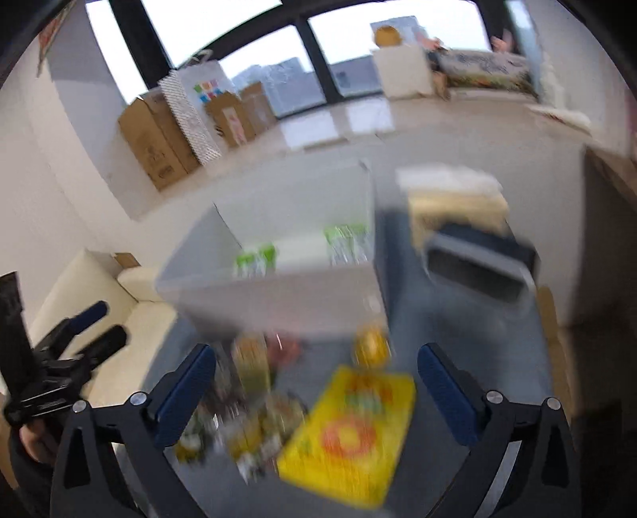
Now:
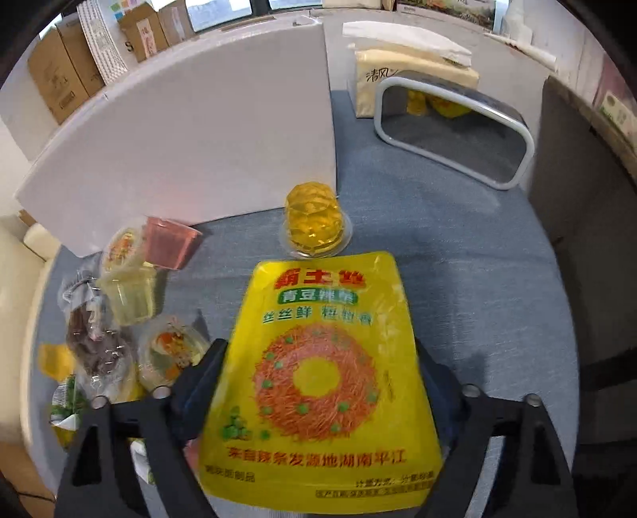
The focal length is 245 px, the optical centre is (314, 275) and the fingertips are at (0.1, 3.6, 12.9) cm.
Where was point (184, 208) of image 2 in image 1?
[289, 325]
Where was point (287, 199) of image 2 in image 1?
[355, 336]
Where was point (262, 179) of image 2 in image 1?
[341, 321]
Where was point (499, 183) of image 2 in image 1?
[510, 316]
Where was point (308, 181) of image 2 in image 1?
[369, 323]
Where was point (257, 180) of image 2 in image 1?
[338, 321]
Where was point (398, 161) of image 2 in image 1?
[436, 296]
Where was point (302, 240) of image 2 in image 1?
[363, 360]
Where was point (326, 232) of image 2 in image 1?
[376, 357]
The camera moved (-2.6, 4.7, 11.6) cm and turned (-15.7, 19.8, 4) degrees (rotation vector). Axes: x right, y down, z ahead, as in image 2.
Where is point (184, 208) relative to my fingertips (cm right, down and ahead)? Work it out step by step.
Same point in image 1: (289, 325)
Lens distortion: too large to triangulate
Estimated depth ≈ 15.2 cm
Right of the camera ≈ -9.2 cm
Down from the camera ≈ -4.8 cm
From the fingertips = (right, down, depth) - fingertips = (-9.2, -4.8, 15.2) - (0.1, 3.6, 12.9) = (-9.3, -8.4, 2.3) cm
Is that point where the fingertips would close? no
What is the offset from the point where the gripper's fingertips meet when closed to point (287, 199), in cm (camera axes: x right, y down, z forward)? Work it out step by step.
Same point in image 1: (355, 336)
Lens distortion: too large to triangulate
Estimated depth ≈ 13.8 cm
Right of the camera ≈ -1.5 cm
Down from the camera ≈ -4.5 cm
From the fingertips = (right, down, depth) - fingertips = (-1.5, -4.5, 13.8) - (0.1, 3.6, 12.9) = (-1.6, -8.1, 0.9) cm
Is that point where the fingertips would close? no
